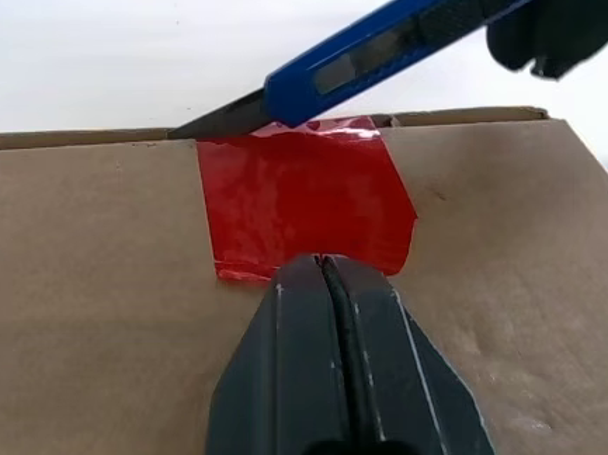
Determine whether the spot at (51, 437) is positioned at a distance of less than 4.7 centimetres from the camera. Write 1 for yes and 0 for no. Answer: 0
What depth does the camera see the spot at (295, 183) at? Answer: 12.9 centimetres
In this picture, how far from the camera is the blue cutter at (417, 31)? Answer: 13.1 centimetres
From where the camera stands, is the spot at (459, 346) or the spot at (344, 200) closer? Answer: the spot at (459, 346)
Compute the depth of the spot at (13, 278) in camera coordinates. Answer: 10.2 centimetres
